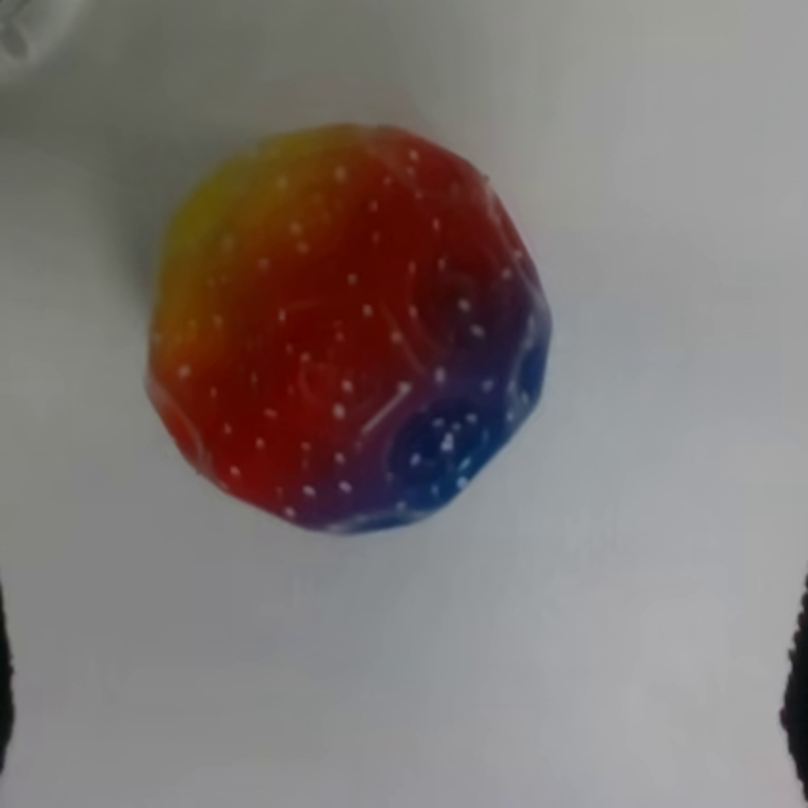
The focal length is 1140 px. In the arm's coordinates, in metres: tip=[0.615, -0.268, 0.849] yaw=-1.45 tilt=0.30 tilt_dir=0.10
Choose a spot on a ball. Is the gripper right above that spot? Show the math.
Ball: at (349, 328)
Where the gripper would land: (400, 526)
Error right in the image ≈ -0.007 m
Error up in the image ≈ 0.031 m
Image right, in the arm's axes = (cos(yaw), sin(yaw)) = (cos(-1.45), sin(-1.45)) = (0.121, -0.993)
Image up, in the arm's axes = (-sin(yaw), cos(yaw)) = (0.993, 0.121)
Move = error right * image right + error up * image up = -0.007 * (0.121, -0.993) + 0.031 * (0.993, 0.121) = (0.030, 0.011) m
Goal = tip + move = (0.615, -0.268) + (0.030, 0.011) = (0.645, -0.257) m
Distance to move = sqrt(0.030^2 + 0.011^2) = 0.032 m
Lined up (within 0.02 m)? 0.032 >= 0.02, so no
